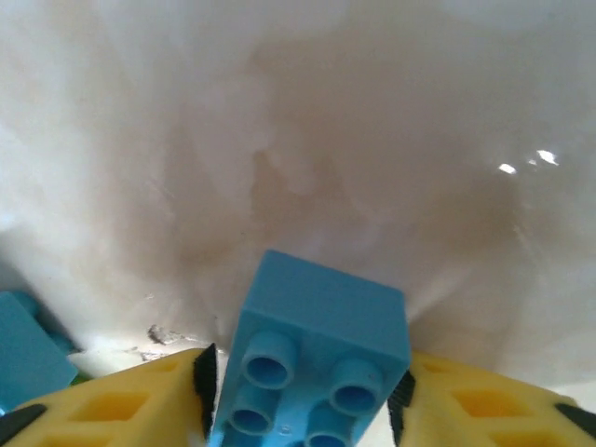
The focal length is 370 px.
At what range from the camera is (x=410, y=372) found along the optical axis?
0.247ft

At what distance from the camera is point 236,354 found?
7.2 cm

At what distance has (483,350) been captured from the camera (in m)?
0.082

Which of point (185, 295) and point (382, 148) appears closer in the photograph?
point (382, 148)

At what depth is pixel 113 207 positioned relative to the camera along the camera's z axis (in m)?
0.080

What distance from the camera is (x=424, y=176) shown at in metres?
0.065

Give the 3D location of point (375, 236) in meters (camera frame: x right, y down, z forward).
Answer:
(0.015, 0.002, 0.072)

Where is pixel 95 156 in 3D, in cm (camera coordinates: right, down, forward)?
(-4.2, -1.4, 7.4)

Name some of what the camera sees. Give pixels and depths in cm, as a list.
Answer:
- blue brick [317, 318]: 6.8 cm

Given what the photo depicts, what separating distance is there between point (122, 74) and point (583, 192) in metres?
0.083

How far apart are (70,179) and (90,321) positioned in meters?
0.044

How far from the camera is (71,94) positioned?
0.069 m

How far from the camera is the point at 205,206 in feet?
0.250

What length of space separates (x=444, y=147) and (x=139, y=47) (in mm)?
55

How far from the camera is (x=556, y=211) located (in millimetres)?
64

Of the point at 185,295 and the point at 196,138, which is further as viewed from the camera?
the point at 185,295

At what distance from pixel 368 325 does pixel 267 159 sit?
36mm
